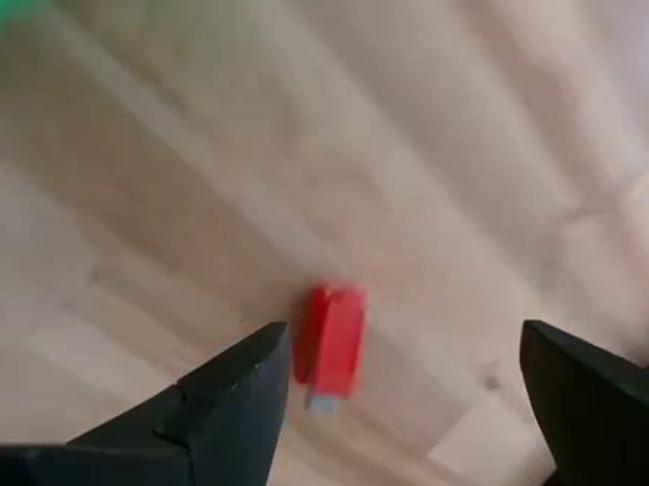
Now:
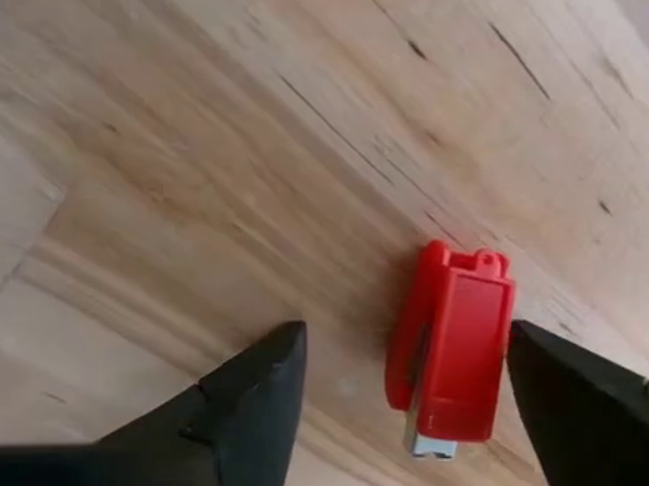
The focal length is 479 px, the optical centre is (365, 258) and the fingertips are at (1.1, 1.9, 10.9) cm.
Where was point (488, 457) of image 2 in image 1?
[351, 414]
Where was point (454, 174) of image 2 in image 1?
[331, 245]
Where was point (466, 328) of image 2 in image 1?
[339, 332]
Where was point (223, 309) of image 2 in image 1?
[196, 328]
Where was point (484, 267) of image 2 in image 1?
[349, 298]
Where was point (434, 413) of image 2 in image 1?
[321, 386]
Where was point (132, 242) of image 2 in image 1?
[141, 285]
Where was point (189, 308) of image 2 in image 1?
[174, 327]
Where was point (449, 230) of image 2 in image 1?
[328, 277]
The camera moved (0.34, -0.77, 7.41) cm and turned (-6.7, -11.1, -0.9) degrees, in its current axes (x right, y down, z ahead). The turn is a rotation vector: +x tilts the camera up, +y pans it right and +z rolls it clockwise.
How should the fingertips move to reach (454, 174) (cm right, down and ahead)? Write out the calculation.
Match in image 1: (331, 245)
Lens distortion: small
With the camera's turn undone = (331, 245) rotated by (6.7, 11.1, 0.9) degrees = (425, 188)
Shift in x = 425 - 454 = -29 px
Pixels from centre = 425 - 365 = 60 px
Depth = (focal length * move right - pixels from centre * move ahead) / shift = (479 * 0.34 - 60 * 7.41) / (-29) = (162.86 - 444.6) / (-29) = -281.74 / (-29) = 9.7 cm
Right of the camera = (x - centre x) * depth / focal length = (454 - 365) * 9.7 / 479 = 1.8 cm
Down from the camera = (y - centre y) * depth / focal length = (174 - 258) * 9.7 / 479 = -1.7 cm
Offset = (right, down, depth) - fingertips = (1.8, -1.7, 9.7) - (1.1, 1.9, 10.9) = (0.7, -3.6, -1.2) cm
Between the fingers? no
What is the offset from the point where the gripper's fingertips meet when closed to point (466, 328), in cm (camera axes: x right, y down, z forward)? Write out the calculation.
Match in image 1: (339, 332)
Lens distortion: small
With the camera's turn undone = (339, 332) rotated by (6.7, 11.1, 0.9) degrees = (431, 276)
Shift in y = 276 - 328 = -52 px
Pixels from centre = 276 - 258 = 18 px
Depth = (focal length * move down - pixels from centre * move ahead) / shift = (479 * (-0.77) - 18 * 7.41) / (-52) = (-368.83 - 133.38) / (-52) = -502.21 / (-52) = 9.7 cm
Right of the camera = (x - centre x) * depth / focal length = (466 - 365) * 9.7 / 479 = 2.0 cm
Down from the camera = (y - centre y) * depth / focal length = (328 - 258) * 9.7 / 479 = 1.4 cm
Offset = (right, down, depth) - fingertips = (2.0, 1.4, 9.7) - (1.1, 1.9, 10.9) = (0.9, -0.5, -1.2) cm
Between the fingers? yes
